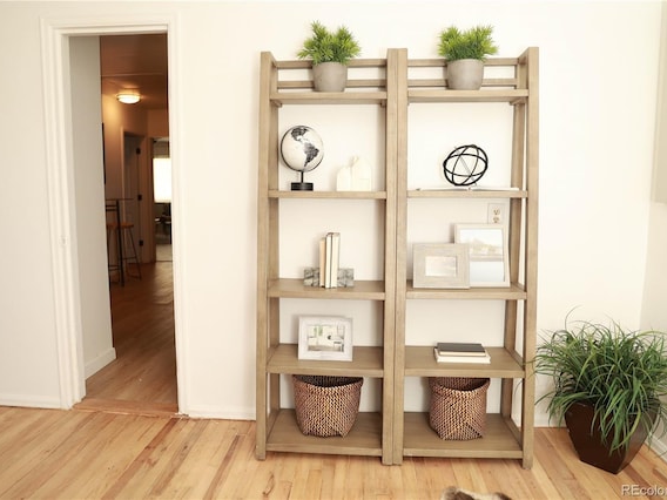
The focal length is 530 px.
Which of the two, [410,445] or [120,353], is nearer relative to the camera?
[410,445]

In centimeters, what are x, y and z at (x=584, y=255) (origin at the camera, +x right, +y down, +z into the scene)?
(121, 3, 261)

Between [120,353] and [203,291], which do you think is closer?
[203,291]

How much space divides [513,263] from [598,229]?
463 mm

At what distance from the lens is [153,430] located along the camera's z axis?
8.75 feet

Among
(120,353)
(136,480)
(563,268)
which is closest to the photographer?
(136,480)

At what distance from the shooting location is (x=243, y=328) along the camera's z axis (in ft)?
9.03

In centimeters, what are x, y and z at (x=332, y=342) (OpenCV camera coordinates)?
(0, 43, 247)

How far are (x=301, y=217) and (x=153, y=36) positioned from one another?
8.59 ft

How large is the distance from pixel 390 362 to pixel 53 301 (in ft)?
6.16

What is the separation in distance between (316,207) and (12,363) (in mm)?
1938

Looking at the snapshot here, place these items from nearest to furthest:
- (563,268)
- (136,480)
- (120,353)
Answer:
1. (136,480)
2. (563,268)
3. (120,353)

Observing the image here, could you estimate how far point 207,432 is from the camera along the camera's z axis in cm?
265

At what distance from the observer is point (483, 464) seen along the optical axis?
237 centimetres

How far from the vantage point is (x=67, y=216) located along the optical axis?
2838mm

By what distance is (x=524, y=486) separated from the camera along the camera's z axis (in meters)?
2.20

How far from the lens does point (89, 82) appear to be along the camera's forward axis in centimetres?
340

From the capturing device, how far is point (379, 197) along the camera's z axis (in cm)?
225

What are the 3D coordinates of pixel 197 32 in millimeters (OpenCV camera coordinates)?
(-668, -1073, 2611)

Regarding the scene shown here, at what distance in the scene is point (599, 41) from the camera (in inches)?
98.3

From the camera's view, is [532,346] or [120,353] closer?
[532,346]

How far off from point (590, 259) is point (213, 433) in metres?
2.04

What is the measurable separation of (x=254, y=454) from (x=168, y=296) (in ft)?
12.4
